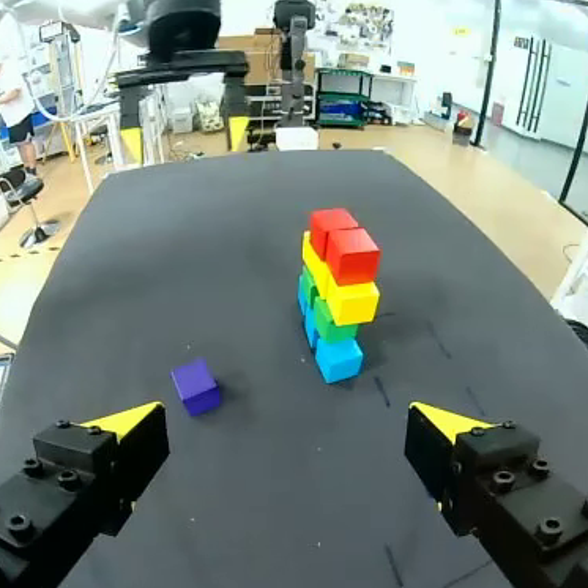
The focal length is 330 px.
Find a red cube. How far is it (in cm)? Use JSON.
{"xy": [353, 254], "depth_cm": 22.8}
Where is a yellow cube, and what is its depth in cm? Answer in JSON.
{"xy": [353, 301], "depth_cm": 23.9}
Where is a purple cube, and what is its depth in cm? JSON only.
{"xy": [199, 393], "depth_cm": 23.6}
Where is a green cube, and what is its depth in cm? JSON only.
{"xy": [328, 330], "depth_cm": 26.6}
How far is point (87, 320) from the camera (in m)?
0.320
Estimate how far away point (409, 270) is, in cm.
40.6
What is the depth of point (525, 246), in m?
1.904
